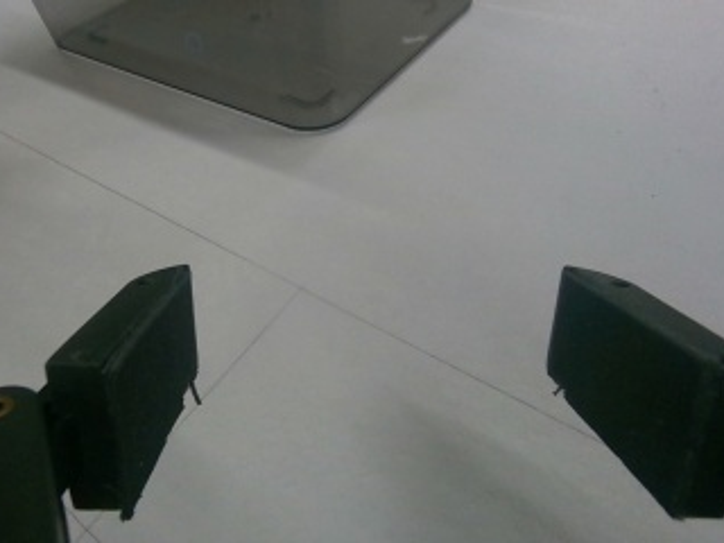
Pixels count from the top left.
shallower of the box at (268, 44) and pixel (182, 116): The box at (268, 44)
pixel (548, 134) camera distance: 218 millimeters
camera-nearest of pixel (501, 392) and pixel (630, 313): Pixel (630, 313)
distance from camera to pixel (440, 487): 129 millimeters
